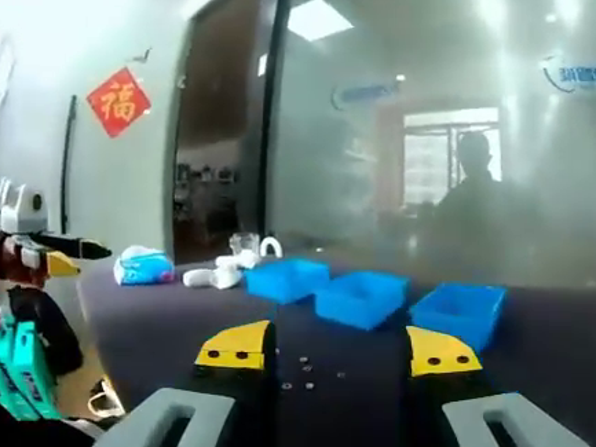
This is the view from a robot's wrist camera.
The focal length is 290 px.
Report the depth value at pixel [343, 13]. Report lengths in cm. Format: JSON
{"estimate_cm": 81.0}
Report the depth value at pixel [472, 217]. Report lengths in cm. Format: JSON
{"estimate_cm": 61.7}
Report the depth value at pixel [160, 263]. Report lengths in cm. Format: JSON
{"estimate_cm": 61.3}
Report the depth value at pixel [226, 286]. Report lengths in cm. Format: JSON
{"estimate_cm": 63.1}
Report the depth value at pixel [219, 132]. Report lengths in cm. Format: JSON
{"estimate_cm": 143.7}
